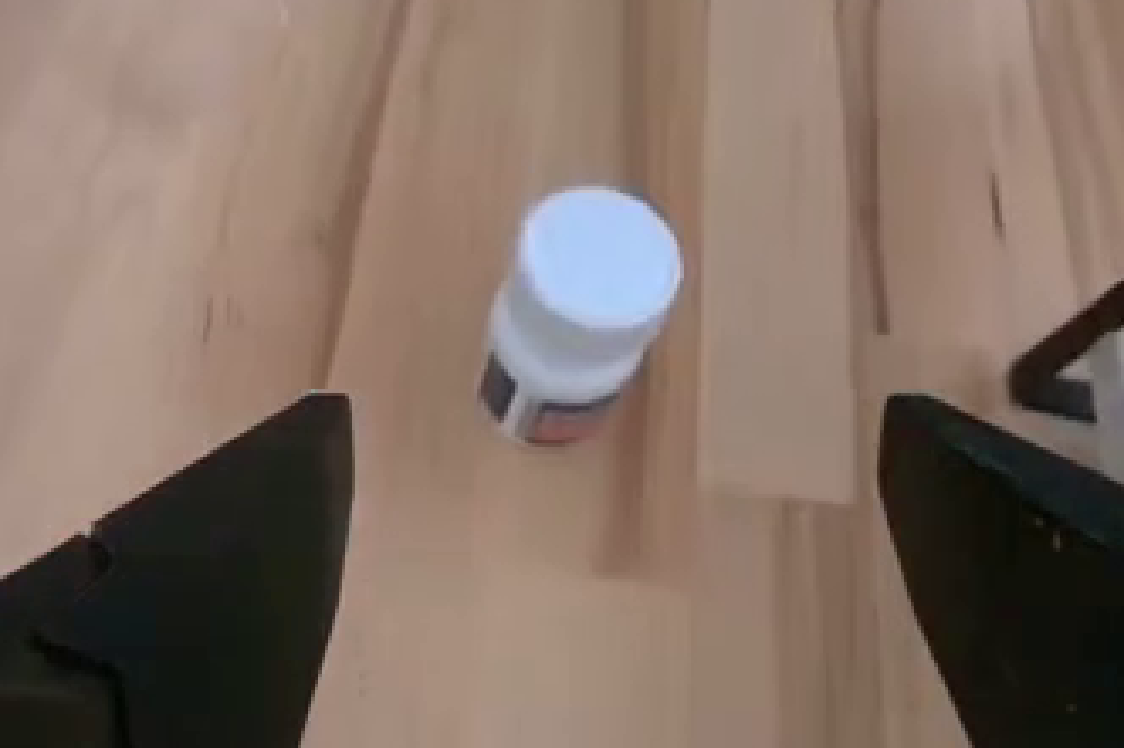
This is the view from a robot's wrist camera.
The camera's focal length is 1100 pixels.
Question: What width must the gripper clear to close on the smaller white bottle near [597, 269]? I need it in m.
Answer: About 0.031 m.

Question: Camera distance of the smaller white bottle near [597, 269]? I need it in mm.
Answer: About 215 mm.

